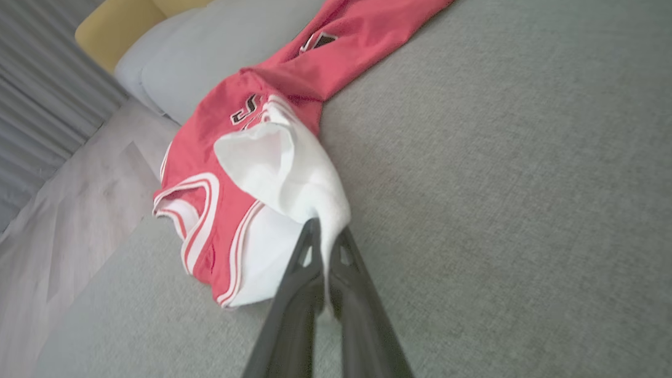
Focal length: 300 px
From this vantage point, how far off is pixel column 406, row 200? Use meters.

0.176 m.

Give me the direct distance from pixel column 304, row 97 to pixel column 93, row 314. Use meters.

0.306 m.

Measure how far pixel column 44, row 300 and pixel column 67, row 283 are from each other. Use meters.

0.165 m.

